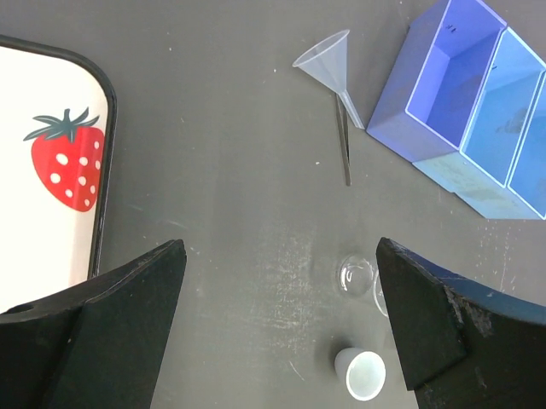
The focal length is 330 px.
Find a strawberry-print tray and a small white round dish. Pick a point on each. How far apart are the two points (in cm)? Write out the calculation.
Strawberry-print tray: at (43, 170), depth ≈ 26.8 cm
Small white round dish: at (363, 373), depth ≈ 32.6 cm
Difference across the image ≈ 33.6 cm
Depth difference = 32.6 - 26.8 = 5.8 cm
Distance = sqrt(difference across the image^2 + depth difference^2) = sqrt(33.6^2 + 5.8^2) = 34.1 cm
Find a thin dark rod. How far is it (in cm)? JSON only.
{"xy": [345, 145], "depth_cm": 37.2}
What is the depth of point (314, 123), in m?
0.360
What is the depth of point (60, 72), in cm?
27.3
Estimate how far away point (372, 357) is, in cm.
32.4
